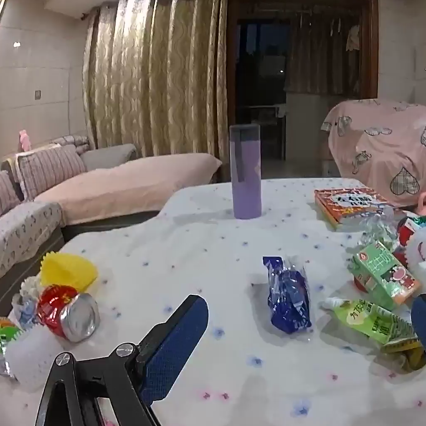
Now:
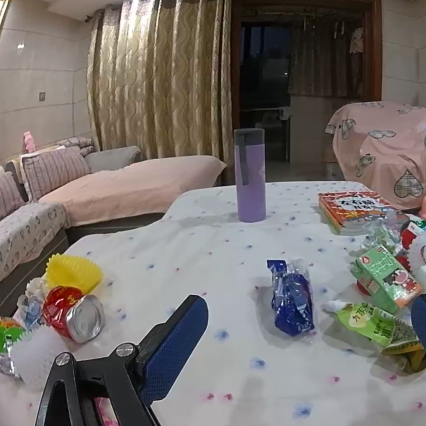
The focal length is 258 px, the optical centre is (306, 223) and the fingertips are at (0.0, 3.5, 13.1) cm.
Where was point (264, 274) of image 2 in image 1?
[260, 271]
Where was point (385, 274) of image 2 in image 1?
[383, 271]
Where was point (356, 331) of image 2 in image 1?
[354, 328]
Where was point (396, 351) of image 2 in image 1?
[395, 349]
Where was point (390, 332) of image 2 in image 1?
[388, 329]
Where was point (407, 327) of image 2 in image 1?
[405, 324]
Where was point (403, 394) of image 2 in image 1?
[402, 391]
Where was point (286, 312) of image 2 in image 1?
[283, 309]
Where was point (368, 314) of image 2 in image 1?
[366, 311]
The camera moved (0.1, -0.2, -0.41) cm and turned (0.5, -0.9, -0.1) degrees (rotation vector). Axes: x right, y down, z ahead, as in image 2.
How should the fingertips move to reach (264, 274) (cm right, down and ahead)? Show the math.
Same point in image 1: (260, 271)
Lens distortion: small
With the camera's turn undone = (260, 271) rotated by (-0.5, 0.9, 0.1) degrees = (264, 273)
Parallax in y = 273 − 274 = -1 px, too small to triangulate
Estimated depth ≈ 37.0 cm
Right of the camera ≈ -6.2 cm
Down from the camera ≈ 7.5 cm
Offset = (right, down, depth) − fingertips = (-6.2, 7.5, 37.0) − (0.0, 3.5, 13.1) = (-6.2, 4.0, 23.9) cm
Would the fingertips close on that exact spot? no
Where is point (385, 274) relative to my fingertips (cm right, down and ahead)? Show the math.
Same point in image 1: (383, 271)
Lens distortion: small
With the camera's turn undone = (383, 271) rotated by (-0.5, 0.9, 0.1) degrees = (387, 274)
Parallax in x = 387 − 385 = 2 px, too small to triangulate
Estimated depth ≈ 30.8 cm
Right of the camera ≈ 10.0 cm
Down from the camera ≈ 6.4 cm
Offset = (right, down, depth) − fingertips = (10.0, 6.4, 30.8) − (0.0, 3.5, 13.1) = (10.0, 2.9, 17.7) cm
Would the fingertips close on that exact spot? no
